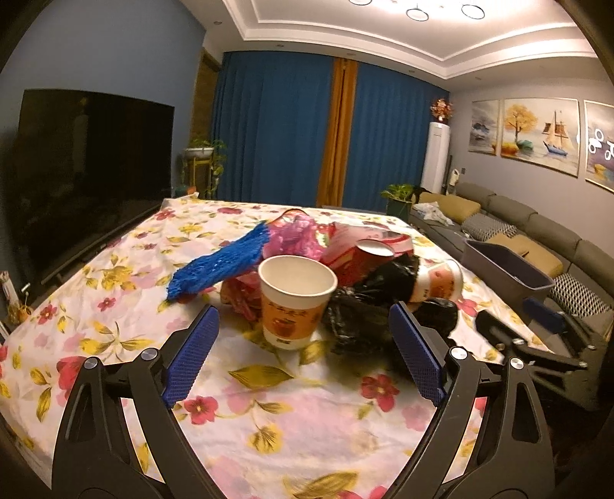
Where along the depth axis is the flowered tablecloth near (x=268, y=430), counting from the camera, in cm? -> approx. 14 cm
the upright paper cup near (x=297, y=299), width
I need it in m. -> approx. 0.06 m
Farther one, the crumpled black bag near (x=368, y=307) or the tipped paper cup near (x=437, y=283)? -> the tipped paper cup
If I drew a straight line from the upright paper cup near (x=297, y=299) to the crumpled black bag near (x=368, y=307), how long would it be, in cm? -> approx. 7 cm
